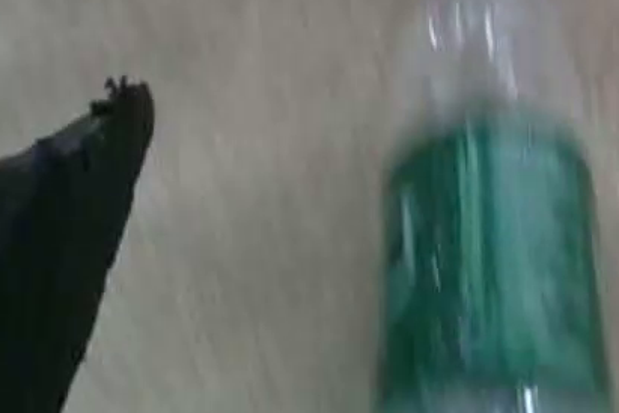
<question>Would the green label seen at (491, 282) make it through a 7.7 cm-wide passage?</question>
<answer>yes</answer>
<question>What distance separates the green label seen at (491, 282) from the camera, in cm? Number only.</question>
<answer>16.4</answer>
